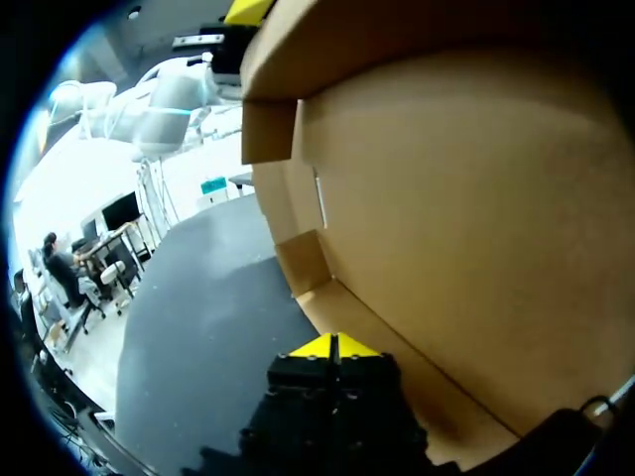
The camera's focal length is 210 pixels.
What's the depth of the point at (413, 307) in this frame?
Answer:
Somewhere near 96 mm.
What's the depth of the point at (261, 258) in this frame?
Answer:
Somewhere near 228 mm.
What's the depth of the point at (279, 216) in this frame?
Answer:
Somewhere near 191 mm.
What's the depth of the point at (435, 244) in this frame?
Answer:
Somewhere near 71 mm.
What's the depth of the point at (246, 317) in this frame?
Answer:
Somewhere near 146 mm.
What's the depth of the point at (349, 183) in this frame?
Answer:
Somewhere near 102 mm.
